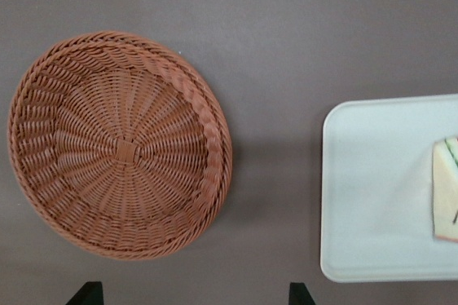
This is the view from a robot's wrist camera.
Q1. How wide should I open the fingers to get around the basket at (117, 145)?
A1. 11.4 inches

Q2. Give the 3D distance separating the basket at (117, 145) and the tray at (367, 230).
A2. 14.9 inches

Q3. what is distance of the basket at (117, 145) to the camera
A3. 17.4 inches

Q4. I'd like the distance from the camera to the tray at (367, 230).
A4. 18.2 inches

